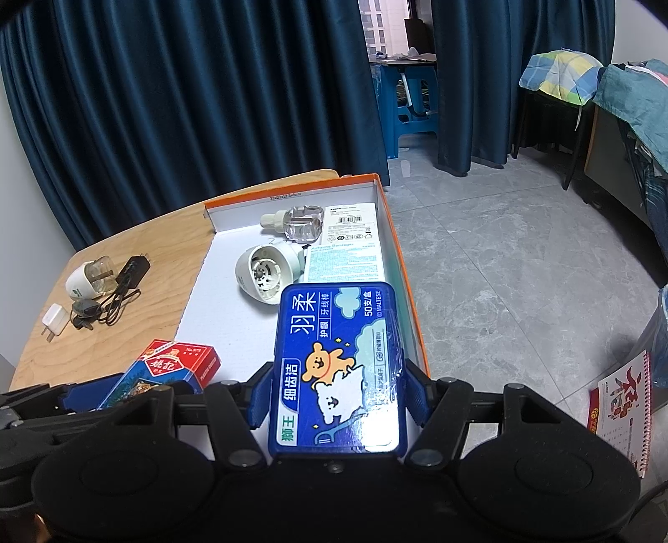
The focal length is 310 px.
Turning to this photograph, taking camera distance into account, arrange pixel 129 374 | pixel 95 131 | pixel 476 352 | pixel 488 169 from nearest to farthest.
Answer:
1. pixel 129 374
2. pixel 476 352
3. pixel 95 131
4. pixel 488 169

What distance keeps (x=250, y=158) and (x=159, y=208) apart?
1.344 feet

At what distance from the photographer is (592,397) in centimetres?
49.5

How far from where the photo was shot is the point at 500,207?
40.09 inches

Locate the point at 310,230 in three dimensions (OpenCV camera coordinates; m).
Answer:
(-0.029, -0.071, 0.349)

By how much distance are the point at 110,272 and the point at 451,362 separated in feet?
2.20

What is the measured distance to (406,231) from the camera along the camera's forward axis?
38.88 inches

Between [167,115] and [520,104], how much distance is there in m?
1.53

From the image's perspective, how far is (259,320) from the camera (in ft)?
0.95

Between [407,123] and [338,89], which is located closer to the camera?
[338,89]

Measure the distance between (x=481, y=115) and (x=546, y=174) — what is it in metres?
0.45

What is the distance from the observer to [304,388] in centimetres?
11.6

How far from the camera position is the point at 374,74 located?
3.758ft

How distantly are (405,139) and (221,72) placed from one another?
104.7cm

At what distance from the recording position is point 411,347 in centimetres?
21.0

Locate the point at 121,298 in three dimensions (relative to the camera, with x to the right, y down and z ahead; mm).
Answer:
(-289, 8, 347)

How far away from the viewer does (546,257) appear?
815mm

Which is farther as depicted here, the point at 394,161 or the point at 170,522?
the point at 394,161

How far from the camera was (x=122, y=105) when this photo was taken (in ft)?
2.41

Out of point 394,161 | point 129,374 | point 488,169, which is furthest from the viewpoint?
point 394,161

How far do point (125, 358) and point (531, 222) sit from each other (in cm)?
119.2

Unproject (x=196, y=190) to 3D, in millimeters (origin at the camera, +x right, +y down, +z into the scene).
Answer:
(-539, -394, 1067)

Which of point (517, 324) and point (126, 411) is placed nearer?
point (126, 411)
